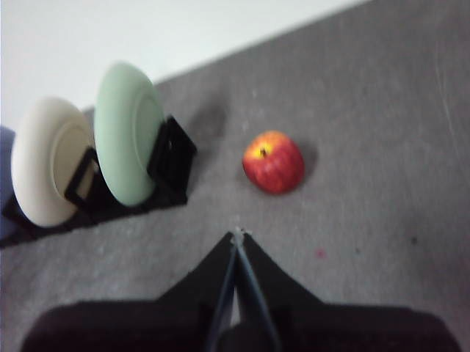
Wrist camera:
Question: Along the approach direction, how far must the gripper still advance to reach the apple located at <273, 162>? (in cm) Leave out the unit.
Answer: 24.0

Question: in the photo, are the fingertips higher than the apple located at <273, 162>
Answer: no

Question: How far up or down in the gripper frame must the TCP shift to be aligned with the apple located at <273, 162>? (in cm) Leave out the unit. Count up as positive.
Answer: -5.0

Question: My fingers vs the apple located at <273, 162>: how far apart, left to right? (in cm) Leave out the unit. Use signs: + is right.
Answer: +3.8

